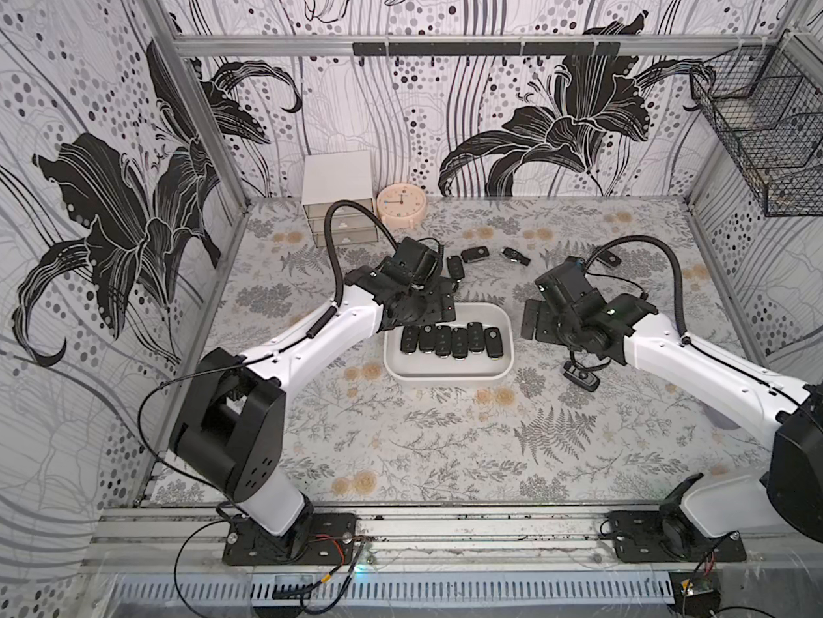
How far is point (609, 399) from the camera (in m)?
0.90
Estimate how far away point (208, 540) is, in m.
0.77
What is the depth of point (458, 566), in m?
0.73
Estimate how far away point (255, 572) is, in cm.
73.1
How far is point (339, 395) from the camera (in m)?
0.91
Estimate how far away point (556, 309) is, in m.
0.68
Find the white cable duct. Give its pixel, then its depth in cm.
(127, 590), 72.0 cm
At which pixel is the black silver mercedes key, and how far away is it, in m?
(510, 251), 1.110 m
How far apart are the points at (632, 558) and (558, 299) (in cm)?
42.6
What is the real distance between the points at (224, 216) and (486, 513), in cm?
91.2
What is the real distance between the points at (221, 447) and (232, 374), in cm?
6.6
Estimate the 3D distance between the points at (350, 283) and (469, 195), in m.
0.71
